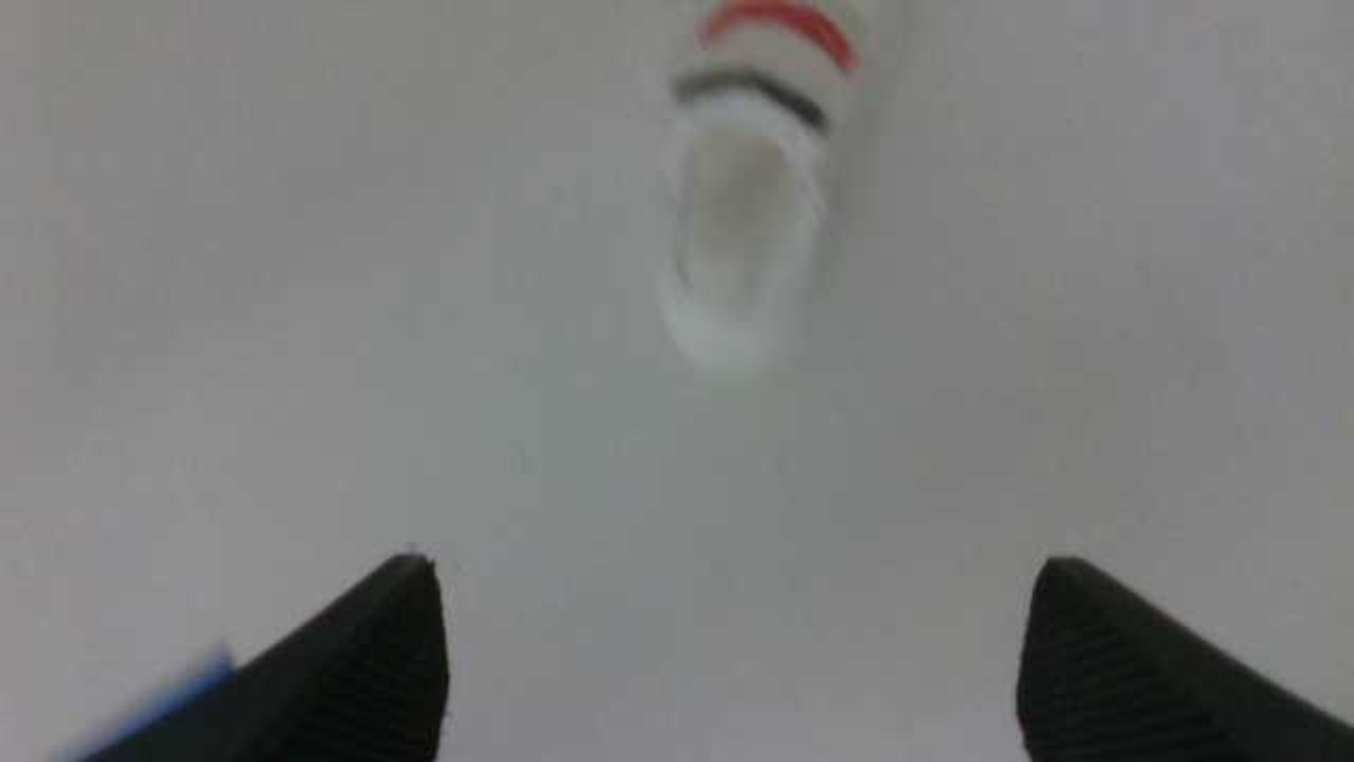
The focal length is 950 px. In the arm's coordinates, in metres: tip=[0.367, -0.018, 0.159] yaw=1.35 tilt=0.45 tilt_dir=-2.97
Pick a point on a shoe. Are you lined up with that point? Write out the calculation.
Shoe: pixel (754, 208)
Where the gripper would land: (798, 532)
Gap right in the image ≈ -0.012 m
Gap up in the image ≈ 0.095 m
Image right, in the arm's axes = (cos(yaw), sin(yaw)) = (cos(1.35), sin(1.35)) = (0.219, 0.976)
Image up, in the arm's axes = (-sin(yaw), cos(yaw)) = (-0.976, 0.219)
Move = gap right × image right + gap up × image up = -0.012 × (0.219, 0.976) + 0.095 × (-0.976, 0.219) = (-0.095, 0.009) m
New position = tip + move = (0.367, -0.018) + (-0.095, 0.009) = (0.272, -0.009) m
Distance to move = √((-0.095)² + 0.009²) = 0.095 m
Lined up (within 0.02 m)? 0.095 ≥ 0.02, so no
